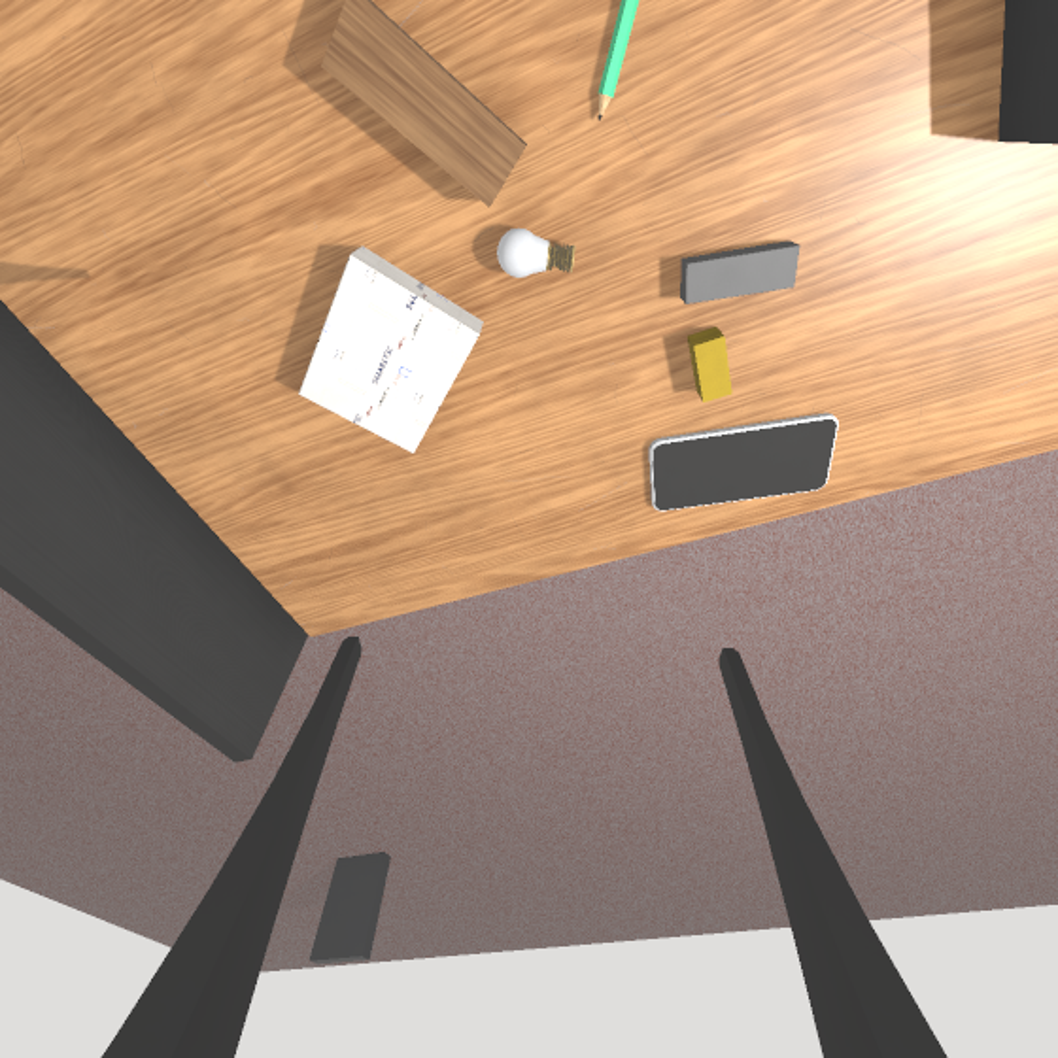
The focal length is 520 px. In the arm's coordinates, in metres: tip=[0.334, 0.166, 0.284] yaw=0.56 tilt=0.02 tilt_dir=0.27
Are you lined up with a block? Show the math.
Block: at (422, 99)
Where the gripper would land: (541, 279)
Offset right in the picture: about -0.065 m
Offset up in the picture: about 0.095 m
Picture right, in the arm's axes = (cos(yaw), sin(yaw)) = (cos(0.56), sin(0.56)) = (0.847, 0.531)
Picture up, in the arm's axes = (-sin(yaw), cos(yaw)) = (-0.531, 0.847)
Move = offset right * picture right + offset up * picture up = -0.065 * (0.847, 0.531) + 0.095 * (-0.531, 0.847) = (-0.106, 0.046) m
Target = tip + move = (0.334, 0.166) + (-0.106, 0.046) = (0.228, 0.212) m
Length of the move = sqrt((-0.106)^2 + 0.046^2) = 0.116 m
Lined up (within 0.02 m)? 0.116 >= 0.02, so no
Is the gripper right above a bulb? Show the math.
Bulb: at (531, 254)
Where the gripper would land: (541, 279)
Offset right in the picture: about -0.006 m
Offset up in the picture: about 0.020 m
Picture right, in the arm's axes = (cos(yaw), sin(yaw)) = (cos(0.56), sin(0.56)) = (0.847, 0.531)
Picture up, in the arm's axes = (-sin(yaw), cos(yaw)) = (-0.531, 0.847)
Move = offset right * picture right + offset up * picture up = -0.006 * (0.847, 0.531) + 0.020 * (-0.531, 0.847) = (-0.016, 0.014) m
Target = tip + move = (0.334, 0.166) + (-0.016, 0.014) = (0.318, 0.180) m
Length of the move = sqrt((-0.016)^2 + 0.014^2) = 0.021 m
Lined up (within 0.02 m)? 0.021 >= 0.02, so no
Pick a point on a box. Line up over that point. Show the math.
Box: at (388, 350)
Where the gripper would land: (541, 279)
Offset right in the picture: about -0.105 m
Offset up in the picture: about -0.039 m
Picture right, in the arm's axes = (cos(yaw), sin(yaw)) = (cos(0.56), sin(0.56)) = (0.847, 0.531)
Picture up, in the arm's axes = (-sin(yaw), cos(yaw)) = (-0.531, 0.847)
Move = offset right * picture right + offset up * picture up = -0.105 * (0.847, 0.531) + (-0.039) * (-0.531, 0.847) = (-0.068, -0.089) m
Target = tip + move = (0.334, 0.166) + (-0.068, -0.089) = (0.266, 0.077) m
Length of the move = sqrt((-0.068)^2 + (-0.089)^2) = 0.112 m
Already lined up (within 0.02 m)? 0.112 >= 0.02, so no
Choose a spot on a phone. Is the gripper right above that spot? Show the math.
Phone: at (741, 461)
Where the gripper would land: (541, 279)
Offset right in the picture: about 0.168 m
Offset up in the picture: about -0.136 m
Picture right, in the arm's axes = (cos(yaw), sin(yaw)) = (cos(0.56), sin(0.56)) = (0.847, 0.531)
Picture up, in the arm's axes = (-sin(yaw), cos(yaw)) = (-0.531, 0.847)
Move = offset right * picture right + offset up * picture up = 0.168 * (0.847, 0.531) + (-0.136) * (-0.531, 0.847) = (0.215, -0.026) m
Target = tip + move = (0.334, 0.166) + (0.215, -0.026) = (0.549, 0.140) m
Length of the move = sqrt(0.215^2 + (-0.026)^2) = 0.217 m
Lined up (within 0.02 m)? 0.217 >= 0.02, so no
